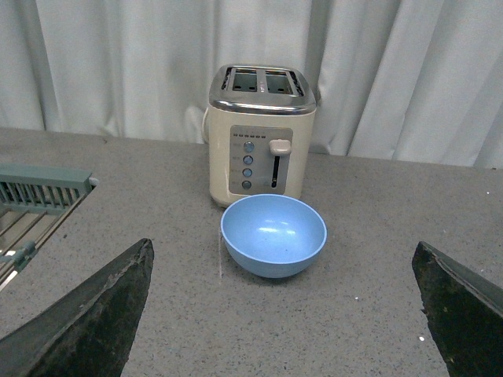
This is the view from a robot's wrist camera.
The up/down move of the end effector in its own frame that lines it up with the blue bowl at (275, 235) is 21.6 cm down.
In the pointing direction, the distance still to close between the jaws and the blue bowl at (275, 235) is 28.8 cm.
